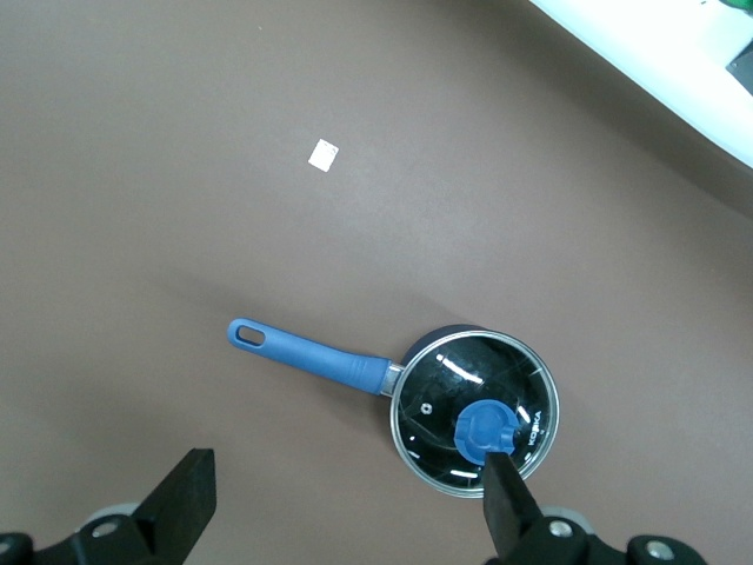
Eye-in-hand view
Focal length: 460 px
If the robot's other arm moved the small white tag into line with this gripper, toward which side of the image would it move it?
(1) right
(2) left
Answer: 1
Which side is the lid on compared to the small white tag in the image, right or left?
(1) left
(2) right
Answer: 2
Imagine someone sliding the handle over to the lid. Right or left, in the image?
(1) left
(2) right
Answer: 2
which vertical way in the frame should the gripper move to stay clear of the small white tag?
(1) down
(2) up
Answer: 1
